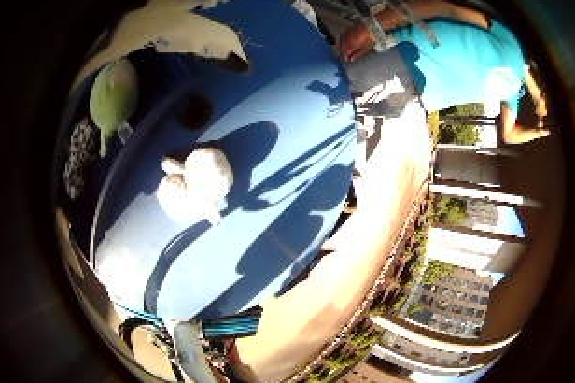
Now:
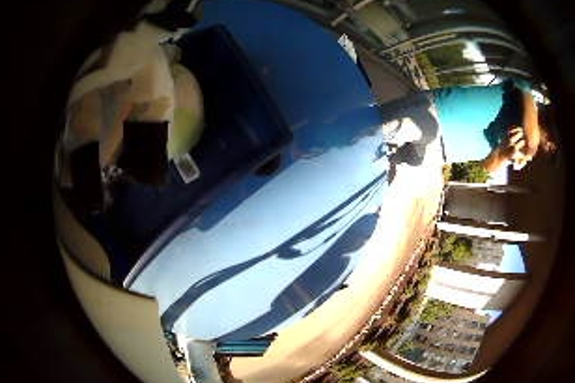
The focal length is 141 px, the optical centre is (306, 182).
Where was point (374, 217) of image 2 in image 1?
[348, 169]
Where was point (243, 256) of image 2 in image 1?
[192, 216]
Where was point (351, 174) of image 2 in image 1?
[309, 120]
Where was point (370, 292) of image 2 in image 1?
[370, 256]
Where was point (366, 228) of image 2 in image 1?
[340, 182]
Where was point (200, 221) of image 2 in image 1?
[147, 183]
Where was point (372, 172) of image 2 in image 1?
[337, 120]
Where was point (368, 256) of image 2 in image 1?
[362, 221]
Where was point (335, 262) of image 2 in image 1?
[305, 220]
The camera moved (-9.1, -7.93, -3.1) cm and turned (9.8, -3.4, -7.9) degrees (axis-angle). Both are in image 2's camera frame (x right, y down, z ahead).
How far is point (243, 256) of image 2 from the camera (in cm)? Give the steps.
In image 1: (192, 216)
Lens distortion: too large to triangulate
Depth: about 25.9 cm
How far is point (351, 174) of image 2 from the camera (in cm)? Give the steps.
In image 1: (309, 120)
Lens distortion: small
Corrected for the turn = (309, 120) rotated by (-9.8, 3.4, 7.9) degrees = (323, 148)
Shift in x = 323 - 351 = -28 px
Pixels from centre = 323 - 306 = 17 px
Depth = (focal length * move right - pixels from centre * move ahead) / shift = (141 * (-9.1) - 17 * (-3.1)) / (-28) = (-1283.1 - (-52.7)) / (-28) = -1230.4 / (-28) = 43.9 cm
